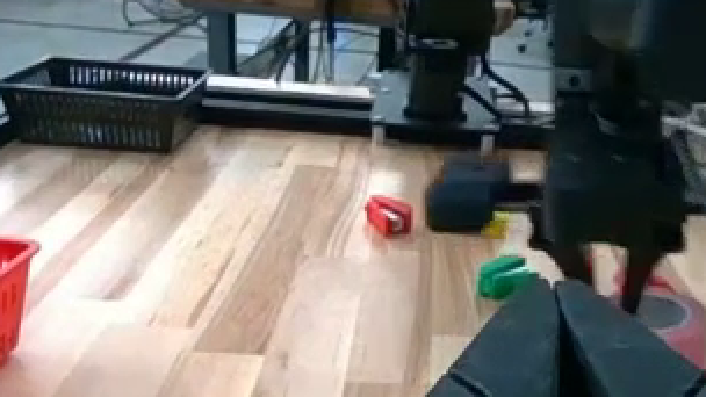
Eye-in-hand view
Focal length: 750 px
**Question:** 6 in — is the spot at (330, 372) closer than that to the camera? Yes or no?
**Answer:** No

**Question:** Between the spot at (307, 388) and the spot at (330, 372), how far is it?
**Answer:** Approx. 0.7 in

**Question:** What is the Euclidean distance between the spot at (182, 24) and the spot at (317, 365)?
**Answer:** Approx. 147.8 in

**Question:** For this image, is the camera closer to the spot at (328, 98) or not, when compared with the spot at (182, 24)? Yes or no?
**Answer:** Yes

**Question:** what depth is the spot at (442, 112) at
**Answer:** Approx. 29.2 in

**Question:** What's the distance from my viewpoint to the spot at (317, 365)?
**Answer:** Approx. 16.1 in

